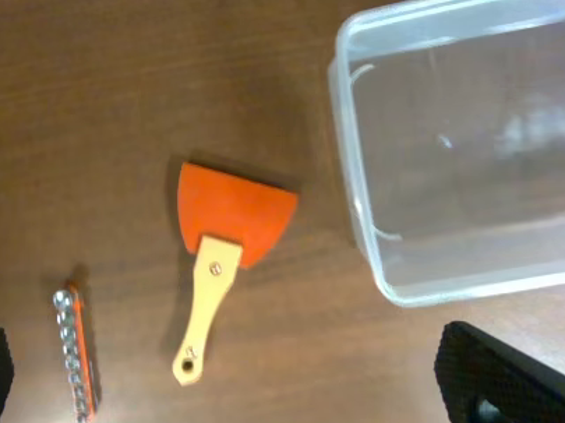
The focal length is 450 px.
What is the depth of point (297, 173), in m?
0.382
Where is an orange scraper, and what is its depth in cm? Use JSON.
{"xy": [236, 212], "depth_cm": 37.4}
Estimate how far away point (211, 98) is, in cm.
38.1
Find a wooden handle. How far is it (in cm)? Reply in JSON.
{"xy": [218, 257], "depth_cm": 37.4}
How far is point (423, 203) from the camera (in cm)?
37.9
